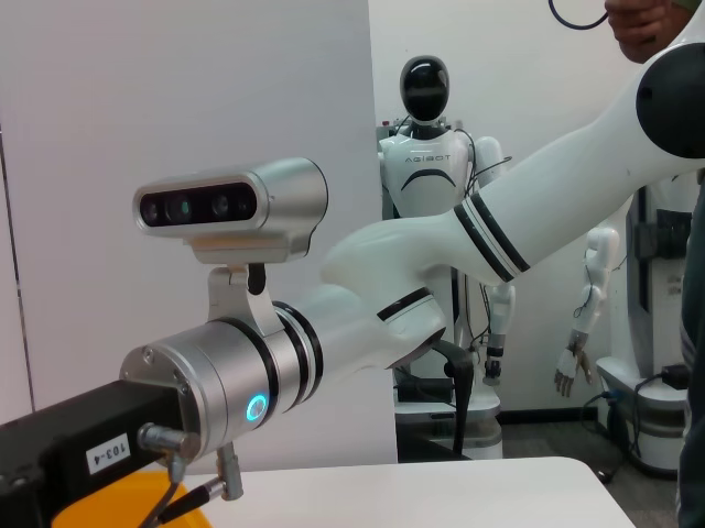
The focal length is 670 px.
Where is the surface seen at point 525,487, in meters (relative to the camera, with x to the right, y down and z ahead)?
(0.176, 0.215, 0.656)

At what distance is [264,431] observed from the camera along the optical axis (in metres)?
0.756

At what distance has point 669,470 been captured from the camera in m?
2.364

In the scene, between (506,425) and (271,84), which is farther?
(506,425)

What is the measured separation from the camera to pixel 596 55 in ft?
8.450

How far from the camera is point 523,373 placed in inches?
109.86

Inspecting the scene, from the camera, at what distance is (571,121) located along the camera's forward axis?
262.2 centimetres

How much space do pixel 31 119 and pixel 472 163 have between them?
5.716ft

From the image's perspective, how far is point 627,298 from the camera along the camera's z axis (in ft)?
8.430

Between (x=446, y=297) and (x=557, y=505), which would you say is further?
(x=446, y=297)

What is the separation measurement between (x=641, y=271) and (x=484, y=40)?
1.052 m

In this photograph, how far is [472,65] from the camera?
2.574 m

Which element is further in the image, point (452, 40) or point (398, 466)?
point (452, 40)

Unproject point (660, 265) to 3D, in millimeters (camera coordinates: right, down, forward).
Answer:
(1149, -4, 2467)

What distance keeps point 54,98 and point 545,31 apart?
7.355 ft

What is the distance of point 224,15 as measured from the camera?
2.302 feet

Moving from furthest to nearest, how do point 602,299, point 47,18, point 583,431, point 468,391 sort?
1. point 583,431
2. point 602,299
3. point 468,391
4. point 47,18

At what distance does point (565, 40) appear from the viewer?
256.0 cm

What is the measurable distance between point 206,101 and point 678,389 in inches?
88.57

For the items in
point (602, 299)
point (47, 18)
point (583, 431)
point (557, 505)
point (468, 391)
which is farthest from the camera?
point (583, 431)

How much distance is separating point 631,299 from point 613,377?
0.312m

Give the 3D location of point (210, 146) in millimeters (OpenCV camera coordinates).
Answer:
(-143, -128, 717)

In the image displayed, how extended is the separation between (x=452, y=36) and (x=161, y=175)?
2.086m
